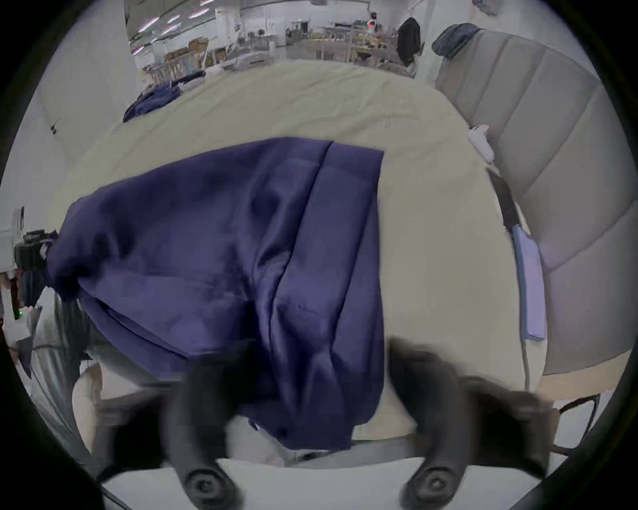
the camera and pixel (204, 268) less than 18 cm apart?
Yep.
Measure how far pixel (179, 196) and pixel (352, 303) are from each other. A rough figure will do.
21 cm.
What is the distance between the camera and pixel (352, 303)? A rough figure will do.
13 cm.
Judge whether pixel (416, 148) lies more than 10 cm away from the camera.
Yep.
Given pixel (379, 144) and pixel (179, 196), return the one farther from the camera.
Pixel (379, 144).
In three-dimensional space, how far apart are pixel (379, 144) and pixel (298, 151)? A rough figure will do.
12 cm.
